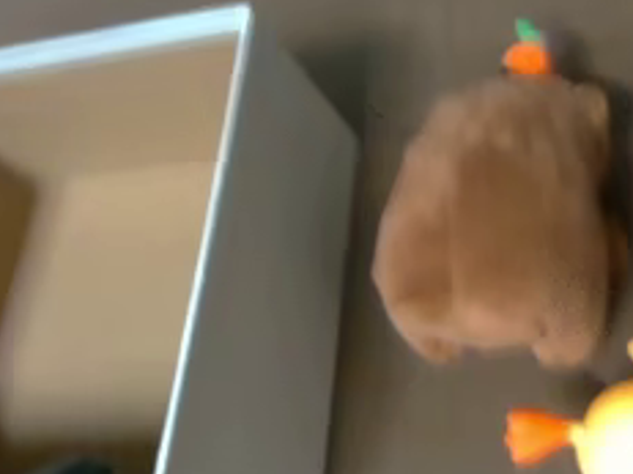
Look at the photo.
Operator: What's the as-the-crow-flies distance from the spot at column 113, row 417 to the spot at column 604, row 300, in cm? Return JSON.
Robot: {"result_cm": 22.3}
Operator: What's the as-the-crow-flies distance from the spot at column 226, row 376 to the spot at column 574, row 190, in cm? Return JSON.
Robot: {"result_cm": 13.2}
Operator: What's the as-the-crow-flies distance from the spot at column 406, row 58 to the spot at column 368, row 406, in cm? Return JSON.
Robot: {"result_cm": 17.1}
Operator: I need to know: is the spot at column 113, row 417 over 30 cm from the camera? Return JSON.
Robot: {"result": true}
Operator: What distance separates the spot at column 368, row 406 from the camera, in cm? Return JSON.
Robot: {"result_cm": 36.8}
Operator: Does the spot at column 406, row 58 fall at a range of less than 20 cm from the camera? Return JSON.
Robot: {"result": false}
